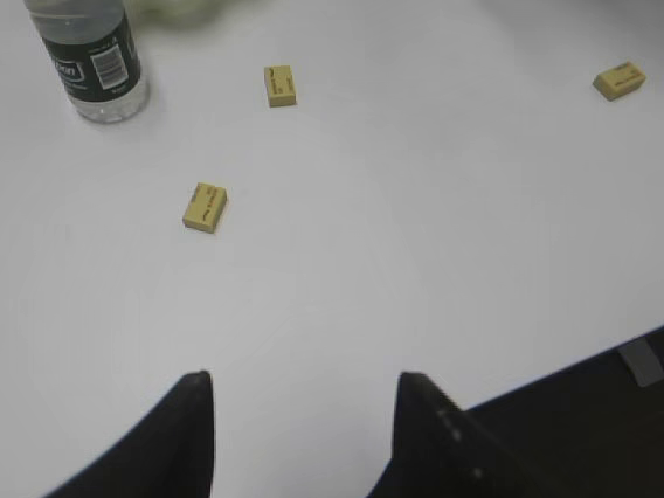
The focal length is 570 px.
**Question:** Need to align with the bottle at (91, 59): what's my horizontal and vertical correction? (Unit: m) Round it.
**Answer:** 0.14 m to the left and 0.06 m up

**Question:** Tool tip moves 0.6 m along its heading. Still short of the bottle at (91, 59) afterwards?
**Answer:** nope

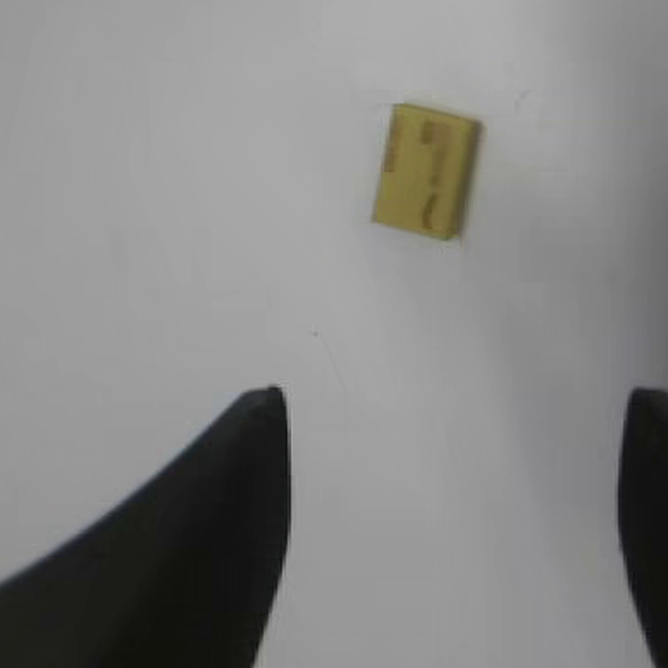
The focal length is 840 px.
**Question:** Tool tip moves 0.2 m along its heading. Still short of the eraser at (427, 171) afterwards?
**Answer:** nope

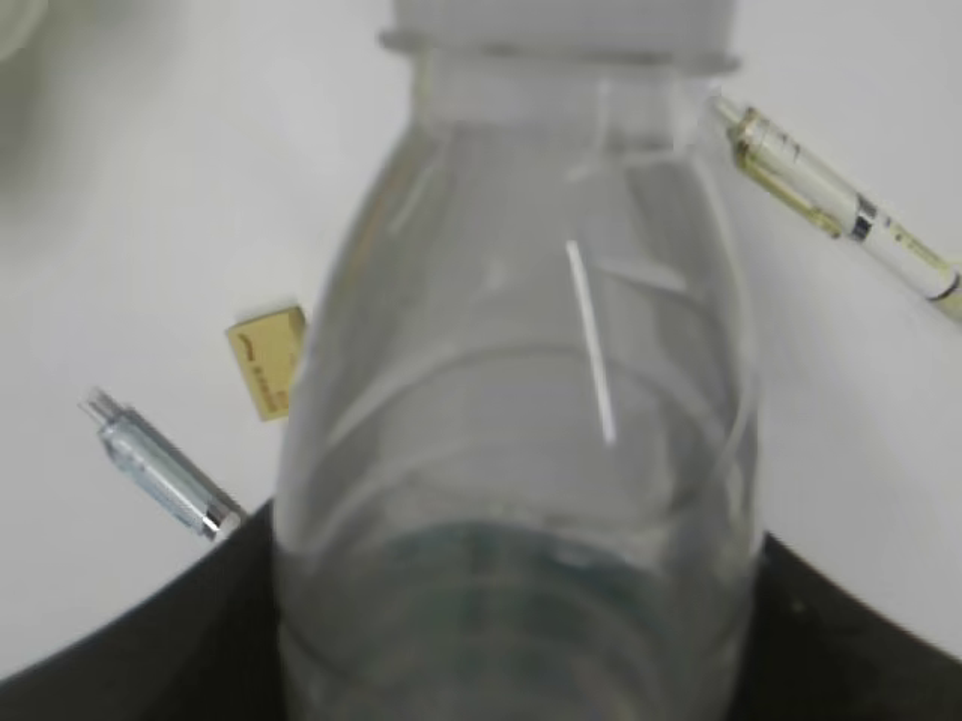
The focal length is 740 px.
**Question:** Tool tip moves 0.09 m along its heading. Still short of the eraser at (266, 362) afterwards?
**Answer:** yep

